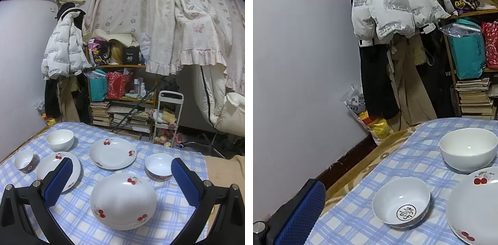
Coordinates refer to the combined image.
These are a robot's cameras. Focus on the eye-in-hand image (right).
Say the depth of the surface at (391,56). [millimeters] around 1155 millimeters
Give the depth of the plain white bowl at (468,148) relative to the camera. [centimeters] around 49.1 centimeters
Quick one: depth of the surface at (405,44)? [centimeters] around 116.9 centimeters
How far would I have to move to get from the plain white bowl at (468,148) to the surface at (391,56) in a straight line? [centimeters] around 80.2 centimeters
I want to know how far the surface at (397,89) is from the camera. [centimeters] around 126.1 centimeters
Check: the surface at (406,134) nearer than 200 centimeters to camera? yep
